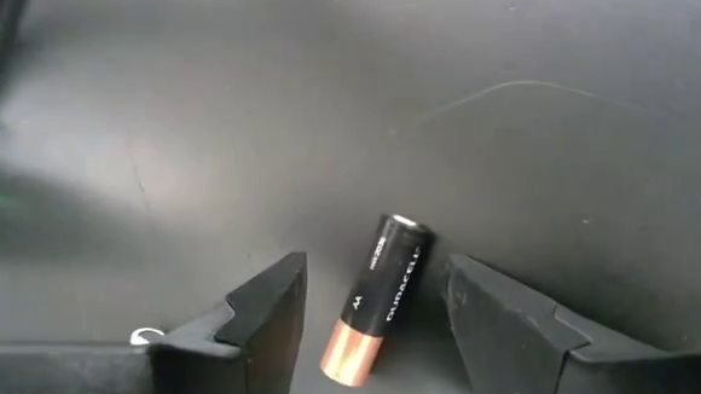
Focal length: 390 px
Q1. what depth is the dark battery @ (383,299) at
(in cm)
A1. About 10.9 cm from the camera.

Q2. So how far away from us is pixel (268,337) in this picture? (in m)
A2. Roughly 0.066 m from the viewpoint.

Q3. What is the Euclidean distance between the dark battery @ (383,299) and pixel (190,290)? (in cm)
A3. Around 8.2 cm.

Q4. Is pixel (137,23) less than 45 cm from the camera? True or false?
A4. true

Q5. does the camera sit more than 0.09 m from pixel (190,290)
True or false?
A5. true

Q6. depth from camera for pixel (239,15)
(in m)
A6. It's 0.162 m away.

